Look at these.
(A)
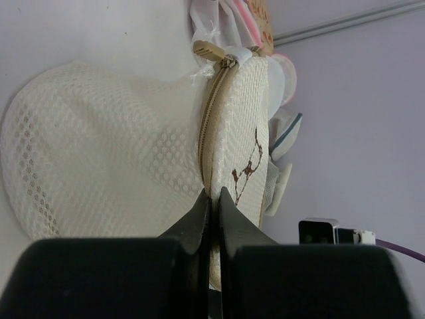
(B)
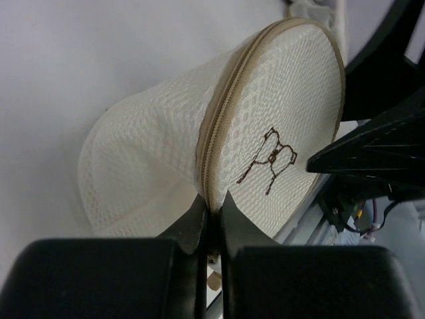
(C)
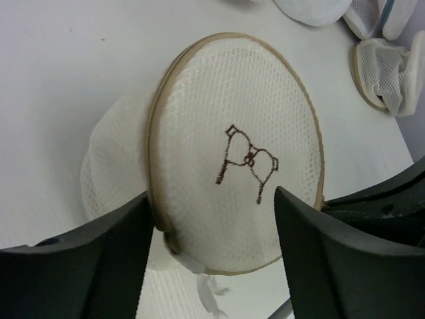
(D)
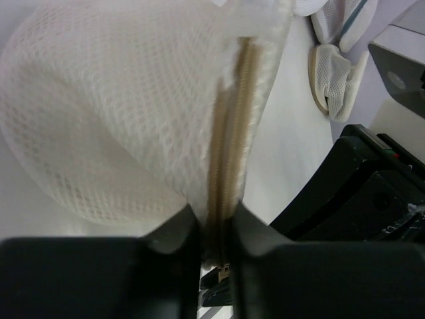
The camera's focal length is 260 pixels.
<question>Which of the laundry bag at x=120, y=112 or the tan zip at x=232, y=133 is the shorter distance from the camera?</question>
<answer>The tan zip.</answer>
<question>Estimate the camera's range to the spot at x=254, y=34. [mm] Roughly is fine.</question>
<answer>Around 96 mm.</answer>
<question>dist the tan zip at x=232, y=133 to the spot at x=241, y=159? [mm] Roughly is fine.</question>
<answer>Around 12 mm.</answer>
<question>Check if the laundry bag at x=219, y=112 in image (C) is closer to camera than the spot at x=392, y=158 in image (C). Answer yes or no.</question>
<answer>Yes.</answer>
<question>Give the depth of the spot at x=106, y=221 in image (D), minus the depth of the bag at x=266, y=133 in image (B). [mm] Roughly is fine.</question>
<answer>35 mm.</answer>
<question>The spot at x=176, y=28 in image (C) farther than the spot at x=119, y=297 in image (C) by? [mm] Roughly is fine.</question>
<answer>Around 224 mm.</answer>
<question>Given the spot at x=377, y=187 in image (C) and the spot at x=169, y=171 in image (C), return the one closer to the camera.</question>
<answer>The spot at x=169, y=171 in image (C).</answer>
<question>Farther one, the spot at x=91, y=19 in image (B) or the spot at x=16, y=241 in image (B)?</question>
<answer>The spot at x=91, y=19 in image (B).</answer>
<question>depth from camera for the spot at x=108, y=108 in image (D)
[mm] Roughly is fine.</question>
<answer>Around 135 mm.</answer>
